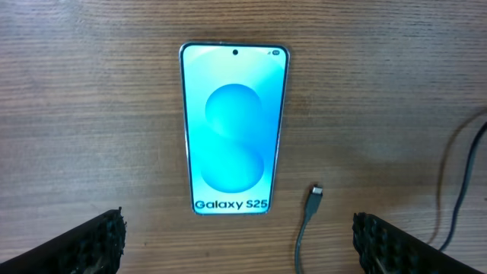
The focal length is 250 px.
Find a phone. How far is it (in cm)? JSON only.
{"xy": [233, 73], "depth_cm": 16.3}
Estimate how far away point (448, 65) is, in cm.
18.3
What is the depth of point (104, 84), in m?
0.17
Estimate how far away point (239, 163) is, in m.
0.20
